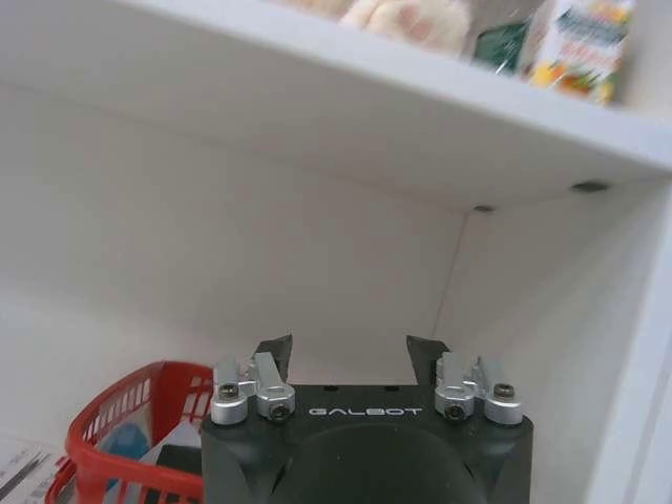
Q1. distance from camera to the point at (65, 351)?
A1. 40.4 centimetres.

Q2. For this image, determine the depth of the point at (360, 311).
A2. 41.4 centimetres.

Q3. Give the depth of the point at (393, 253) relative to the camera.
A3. 41.3 centimetres.

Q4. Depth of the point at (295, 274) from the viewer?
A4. 41.0 centimetres.

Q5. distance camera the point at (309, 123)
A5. 25.1 centimetres.

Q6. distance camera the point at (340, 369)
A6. 41.4 centimetres.

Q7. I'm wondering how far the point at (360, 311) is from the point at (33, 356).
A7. 32.8 centimetres.

